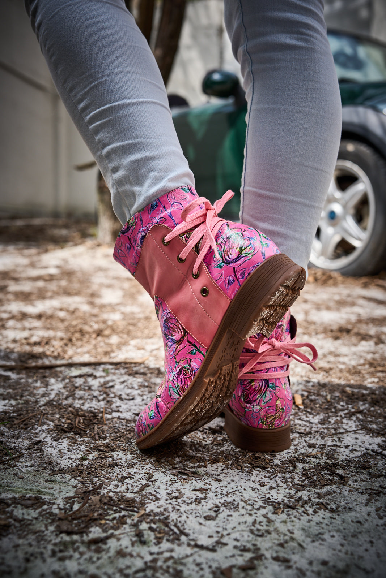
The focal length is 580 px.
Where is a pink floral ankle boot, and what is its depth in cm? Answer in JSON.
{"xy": [202, 302], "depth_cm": 65.0}
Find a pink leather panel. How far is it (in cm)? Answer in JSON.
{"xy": [180, 285], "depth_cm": 66.4}
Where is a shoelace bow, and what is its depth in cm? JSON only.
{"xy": [202, 228], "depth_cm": 65.6}
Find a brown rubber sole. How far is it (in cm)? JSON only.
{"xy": [230, 345], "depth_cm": 62.8}
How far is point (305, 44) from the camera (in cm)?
69.2
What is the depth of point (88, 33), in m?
0.66
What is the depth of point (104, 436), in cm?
71.5
